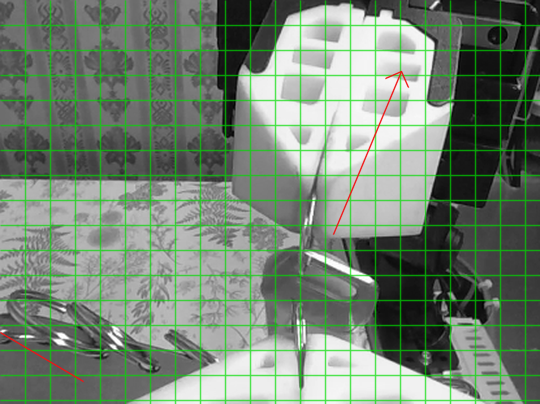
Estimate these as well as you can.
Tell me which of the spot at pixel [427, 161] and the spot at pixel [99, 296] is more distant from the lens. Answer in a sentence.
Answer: I'd go with the spot at pixel [99, 296].
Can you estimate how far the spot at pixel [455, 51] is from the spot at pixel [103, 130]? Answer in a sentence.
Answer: It's about 737 millimetres.
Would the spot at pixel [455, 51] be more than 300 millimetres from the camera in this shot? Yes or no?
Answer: No
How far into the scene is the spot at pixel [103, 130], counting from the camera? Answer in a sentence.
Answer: It's 790 millimetres away.
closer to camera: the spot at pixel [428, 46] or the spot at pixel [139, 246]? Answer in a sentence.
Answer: That would be the spot at pixel [428, 46].
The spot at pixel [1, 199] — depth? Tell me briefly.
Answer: 713 millimetres, roughly.
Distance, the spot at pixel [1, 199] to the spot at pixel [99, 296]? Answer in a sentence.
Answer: It's about 256 millimetres.
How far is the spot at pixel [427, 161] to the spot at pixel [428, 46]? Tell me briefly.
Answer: Estimated: 33 millimetres.
